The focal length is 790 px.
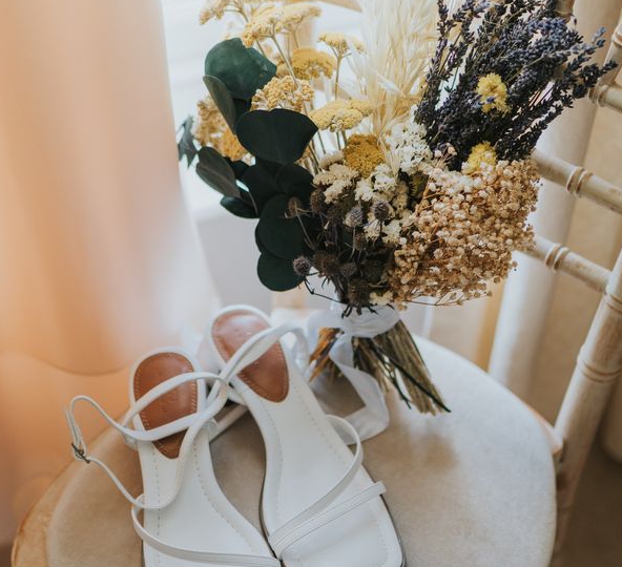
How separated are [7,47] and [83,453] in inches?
15.1

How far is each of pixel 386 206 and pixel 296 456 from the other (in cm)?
29

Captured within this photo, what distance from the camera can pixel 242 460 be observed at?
0.81m

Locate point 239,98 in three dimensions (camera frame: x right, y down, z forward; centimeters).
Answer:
(-7, -17, 71)

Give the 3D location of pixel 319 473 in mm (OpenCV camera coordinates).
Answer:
(9, 186, 779)

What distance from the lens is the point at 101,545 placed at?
0.73 m

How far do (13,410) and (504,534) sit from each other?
0.63m

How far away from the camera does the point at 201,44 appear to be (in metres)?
1.09

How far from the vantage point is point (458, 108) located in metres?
0.62

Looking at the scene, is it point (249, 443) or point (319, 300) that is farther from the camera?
point (319, 300)

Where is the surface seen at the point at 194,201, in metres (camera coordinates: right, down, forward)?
(-0.18, -0.13, 1.19)

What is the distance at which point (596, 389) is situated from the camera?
32.7 inches

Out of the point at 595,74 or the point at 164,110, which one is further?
the point at 164,110

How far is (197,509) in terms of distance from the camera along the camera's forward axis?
2.47 ft

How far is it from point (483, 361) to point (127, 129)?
25.7 inches

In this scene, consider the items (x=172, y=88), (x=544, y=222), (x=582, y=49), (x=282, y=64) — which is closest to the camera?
(x=582, y=49)

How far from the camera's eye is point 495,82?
61 centimetres

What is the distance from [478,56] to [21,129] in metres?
0.45

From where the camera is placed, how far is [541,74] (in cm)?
60

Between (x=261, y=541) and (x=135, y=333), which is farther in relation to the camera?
(x=135, y=333)

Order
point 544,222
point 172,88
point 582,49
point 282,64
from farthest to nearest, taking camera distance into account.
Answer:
point 172,88
point 544,222
point 282,64
point 582,49

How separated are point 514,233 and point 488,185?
50 millimetres

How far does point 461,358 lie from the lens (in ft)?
3.02
